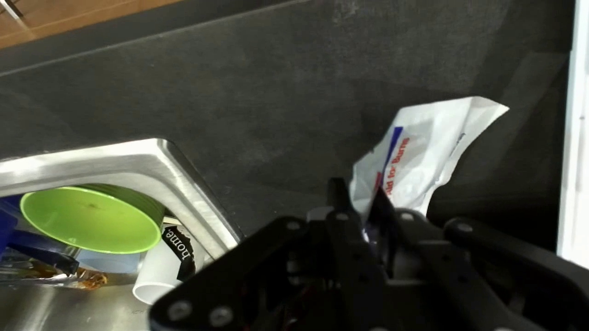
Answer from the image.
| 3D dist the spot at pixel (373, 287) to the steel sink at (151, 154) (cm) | 18 |
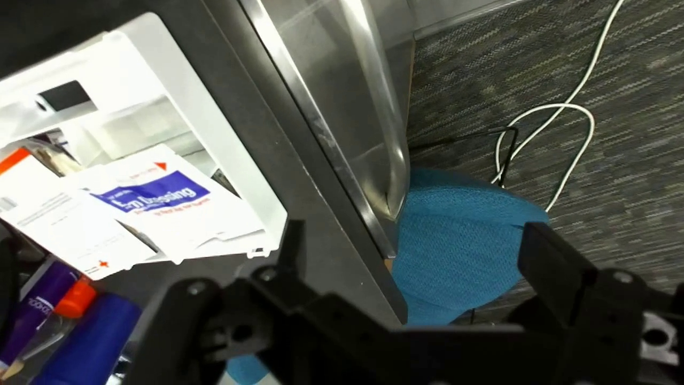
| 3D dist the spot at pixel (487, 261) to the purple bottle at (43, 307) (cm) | 98 |
